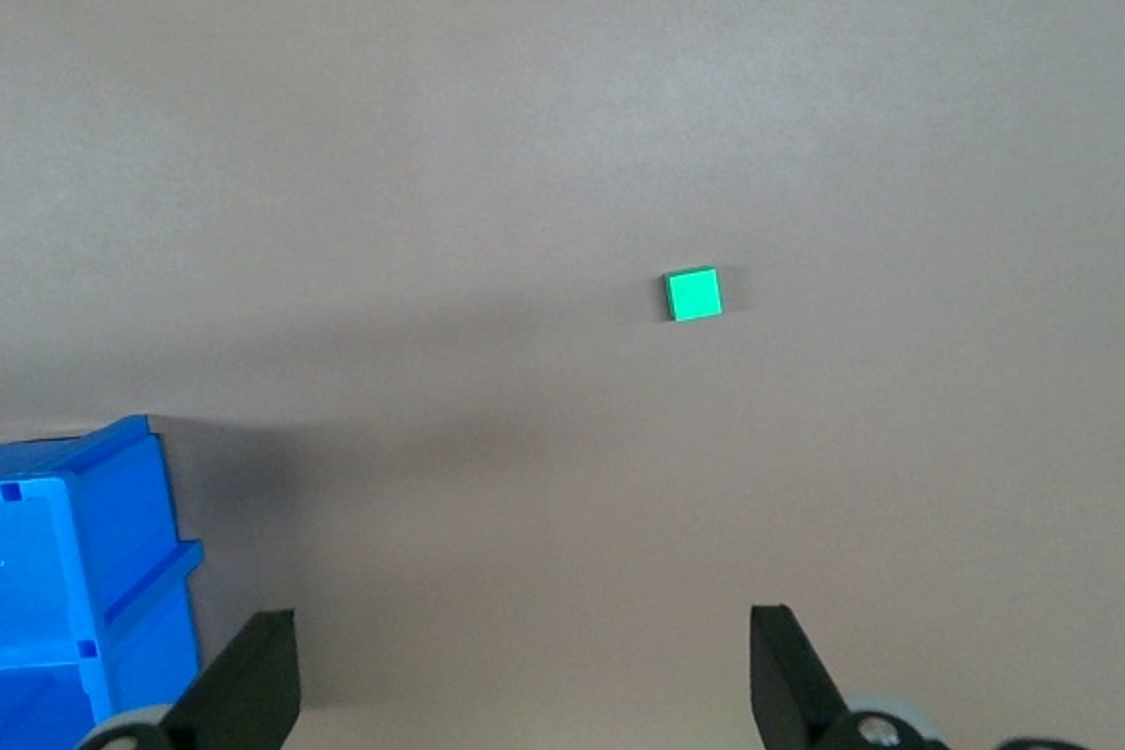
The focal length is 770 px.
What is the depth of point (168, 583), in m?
0.623
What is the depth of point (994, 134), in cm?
59.2
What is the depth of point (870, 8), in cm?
57.5
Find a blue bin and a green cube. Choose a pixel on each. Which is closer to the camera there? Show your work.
Blue bin: pixel (84, 587), depth ≈ 51.7 cm
Green cube: pixel (693, 288), depth ≈ 58.7 cm
Comparison: 51.7 < 58.7
Closer: blue bin
